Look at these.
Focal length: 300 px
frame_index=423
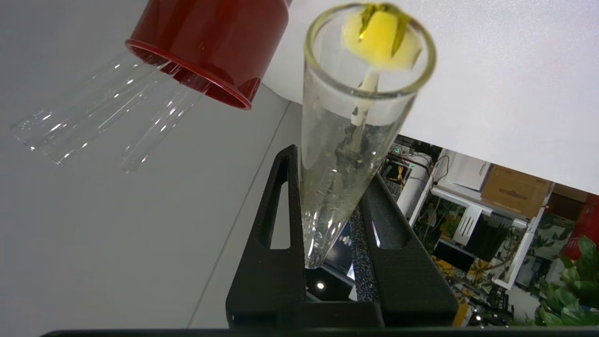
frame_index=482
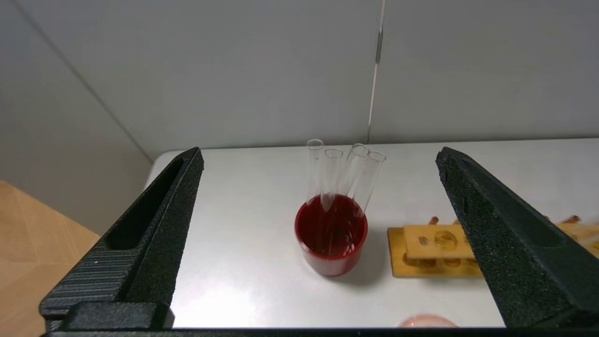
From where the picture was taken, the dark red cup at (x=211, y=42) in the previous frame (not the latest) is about 160 mm away.
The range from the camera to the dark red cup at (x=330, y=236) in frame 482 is 405 mm.
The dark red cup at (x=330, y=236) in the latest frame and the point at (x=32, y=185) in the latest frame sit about 713 mm from each other.
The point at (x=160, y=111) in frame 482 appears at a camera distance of 477 mm.
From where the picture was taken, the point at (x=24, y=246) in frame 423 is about 322 mm away.
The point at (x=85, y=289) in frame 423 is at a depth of 389 mm.
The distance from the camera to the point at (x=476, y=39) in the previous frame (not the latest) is 179 mm.
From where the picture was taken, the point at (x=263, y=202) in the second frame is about 483 mm away.
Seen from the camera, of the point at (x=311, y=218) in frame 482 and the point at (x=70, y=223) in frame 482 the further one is the point at (x=70, y=223) in frame 482.
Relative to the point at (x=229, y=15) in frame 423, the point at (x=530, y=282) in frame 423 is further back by 2469 mm.
